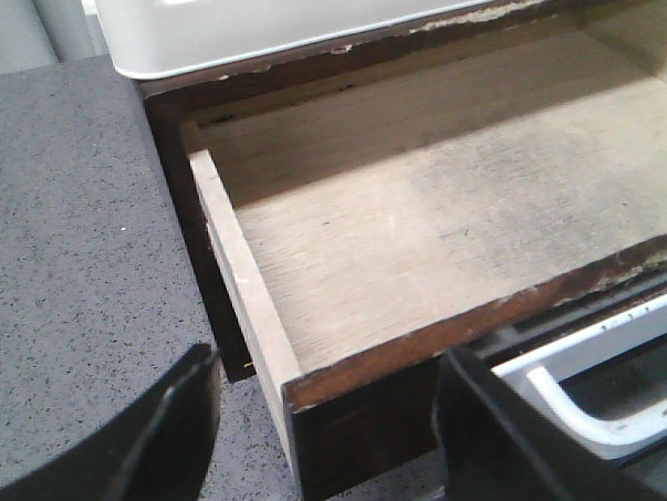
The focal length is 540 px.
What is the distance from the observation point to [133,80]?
0.211 meters

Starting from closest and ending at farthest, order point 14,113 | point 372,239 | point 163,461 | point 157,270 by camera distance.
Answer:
point 163,461 → point 372,239 → point 157,270 → point 14,113

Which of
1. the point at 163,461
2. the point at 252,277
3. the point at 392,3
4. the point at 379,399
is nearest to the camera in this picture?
the point at 163,461

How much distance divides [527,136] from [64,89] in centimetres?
53.3

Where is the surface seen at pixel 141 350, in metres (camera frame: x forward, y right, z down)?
(0.375, -0.132, 0.068)

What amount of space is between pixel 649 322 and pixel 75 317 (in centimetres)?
36.0

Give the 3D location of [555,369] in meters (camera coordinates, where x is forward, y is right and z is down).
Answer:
(0.185, 0.074, 0.040)

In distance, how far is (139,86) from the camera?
0.680 feet

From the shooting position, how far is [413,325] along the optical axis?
24.7 centimetres

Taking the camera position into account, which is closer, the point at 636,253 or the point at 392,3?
the point at 636,253

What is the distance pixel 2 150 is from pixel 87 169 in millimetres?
103

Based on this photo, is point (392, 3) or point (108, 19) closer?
point (108, 19)

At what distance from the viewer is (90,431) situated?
0.337 m

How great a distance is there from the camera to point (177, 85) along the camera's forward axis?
207 millimetres

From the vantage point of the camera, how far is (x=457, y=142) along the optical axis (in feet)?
1.073

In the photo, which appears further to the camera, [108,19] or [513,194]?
[513,194]

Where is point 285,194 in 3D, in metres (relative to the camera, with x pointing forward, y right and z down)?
(0.293, -0.026, -0.031)

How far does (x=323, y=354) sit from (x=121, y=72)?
5.59 inches

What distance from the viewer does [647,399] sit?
1.100 feet

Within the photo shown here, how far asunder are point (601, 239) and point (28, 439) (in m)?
0.347

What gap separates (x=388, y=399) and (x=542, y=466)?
0.297 ft

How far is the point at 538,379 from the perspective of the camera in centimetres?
17.4

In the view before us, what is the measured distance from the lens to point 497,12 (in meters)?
0.247
